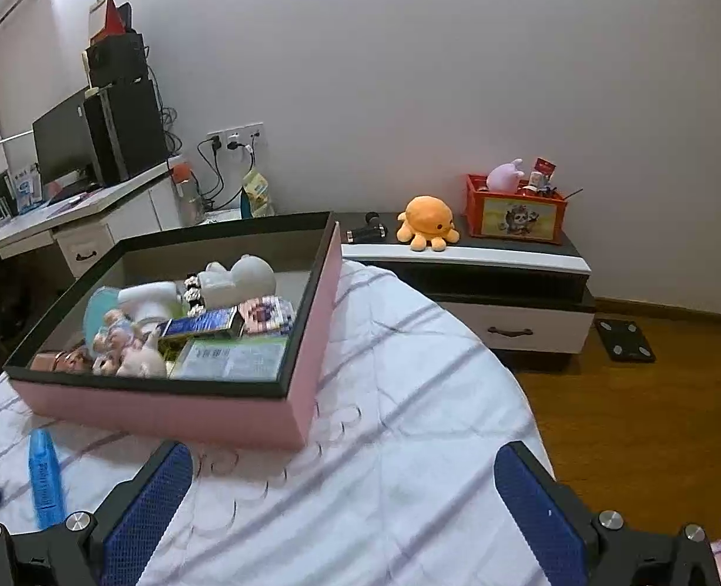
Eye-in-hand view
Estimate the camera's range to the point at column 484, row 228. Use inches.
44in.
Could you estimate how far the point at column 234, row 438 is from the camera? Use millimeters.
197mm.
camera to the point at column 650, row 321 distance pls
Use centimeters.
132cm.
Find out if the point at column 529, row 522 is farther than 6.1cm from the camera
Yes.
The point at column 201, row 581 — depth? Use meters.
0.13m.
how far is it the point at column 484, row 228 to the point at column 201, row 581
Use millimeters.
1164mm.
